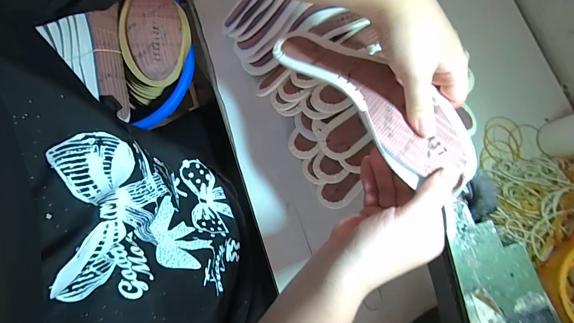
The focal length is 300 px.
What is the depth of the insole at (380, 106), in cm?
29.1
